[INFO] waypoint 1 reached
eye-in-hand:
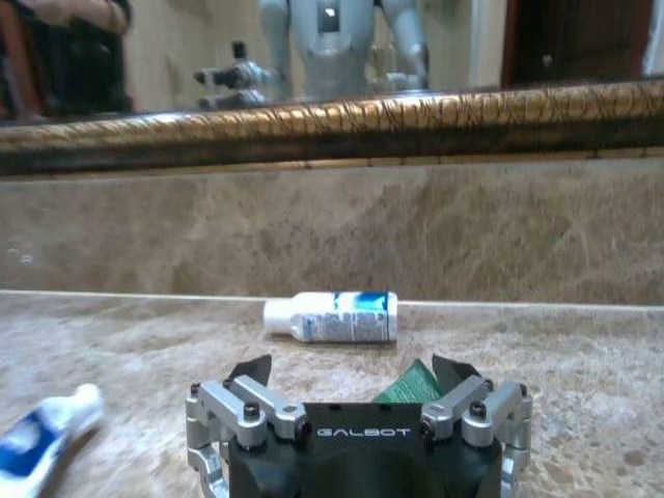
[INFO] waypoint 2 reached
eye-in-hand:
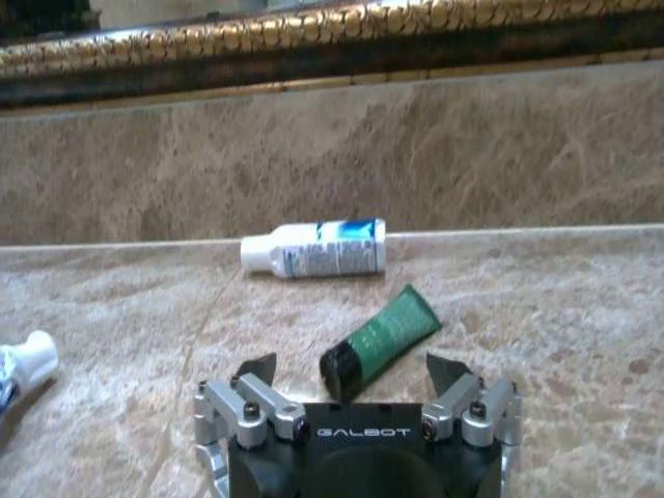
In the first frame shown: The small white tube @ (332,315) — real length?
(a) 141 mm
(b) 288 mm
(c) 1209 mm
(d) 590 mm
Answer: a
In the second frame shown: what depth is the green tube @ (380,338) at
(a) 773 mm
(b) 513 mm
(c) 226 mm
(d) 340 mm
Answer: c
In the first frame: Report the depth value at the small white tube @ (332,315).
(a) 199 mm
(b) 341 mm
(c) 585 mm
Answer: b
